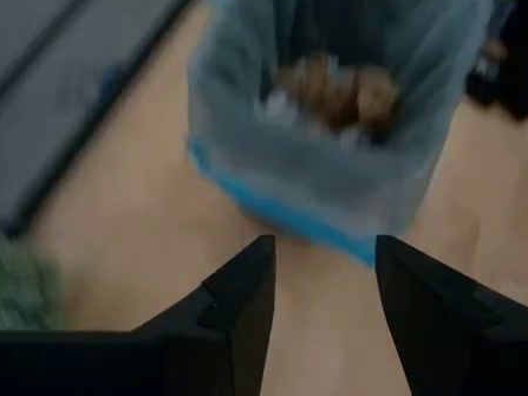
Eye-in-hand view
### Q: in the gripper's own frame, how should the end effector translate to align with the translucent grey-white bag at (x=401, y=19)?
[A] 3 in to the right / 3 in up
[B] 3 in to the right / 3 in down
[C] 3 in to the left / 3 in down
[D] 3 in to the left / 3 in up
A

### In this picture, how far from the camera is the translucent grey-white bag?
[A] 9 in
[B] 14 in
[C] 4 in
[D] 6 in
B

